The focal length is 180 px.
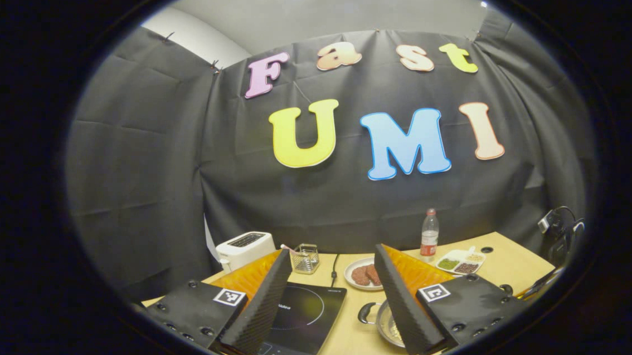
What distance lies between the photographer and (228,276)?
0.091 m

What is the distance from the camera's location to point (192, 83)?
0.879m

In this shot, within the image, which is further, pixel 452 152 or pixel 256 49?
pixel 256 49

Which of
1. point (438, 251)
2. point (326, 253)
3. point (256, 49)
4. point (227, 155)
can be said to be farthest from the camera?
point (256, 49)

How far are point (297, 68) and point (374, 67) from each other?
434mm

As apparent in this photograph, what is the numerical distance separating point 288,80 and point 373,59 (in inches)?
19.28

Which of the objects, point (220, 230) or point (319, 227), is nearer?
point (319, 227)

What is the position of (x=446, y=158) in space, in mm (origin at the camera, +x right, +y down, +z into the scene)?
(562, -92, 620)

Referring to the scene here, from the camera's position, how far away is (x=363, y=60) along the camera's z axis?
73.4 cm

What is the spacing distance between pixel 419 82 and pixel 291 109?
678 millimetres

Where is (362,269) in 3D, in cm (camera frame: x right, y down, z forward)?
(16.4, 38.4, 55.9)

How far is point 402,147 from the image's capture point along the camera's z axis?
27.14 inches

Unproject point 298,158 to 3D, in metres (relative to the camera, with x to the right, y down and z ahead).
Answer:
(-0.081, -0.097, 0.810)

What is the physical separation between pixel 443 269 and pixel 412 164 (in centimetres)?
49.6

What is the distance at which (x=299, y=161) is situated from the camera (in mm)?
809

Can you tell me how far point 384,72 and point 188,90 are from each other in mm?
1250

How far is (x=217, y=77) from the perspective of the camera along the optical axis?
101.8 centimetres

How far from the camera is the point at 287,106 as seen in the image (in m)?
0.840

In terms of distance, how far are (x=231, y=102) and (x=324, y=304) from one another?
48.09 inches

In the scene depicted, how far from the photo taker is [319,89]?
0.800 m

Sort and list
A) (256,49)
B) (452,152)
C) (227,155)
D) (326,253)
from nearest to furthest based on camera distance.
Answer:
(452,152), (326,253), (227,155), (256,49)

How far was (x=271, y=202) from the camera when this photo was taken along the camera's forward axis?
2.800 feet

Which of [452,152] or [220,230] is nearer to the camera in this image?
[452,152]
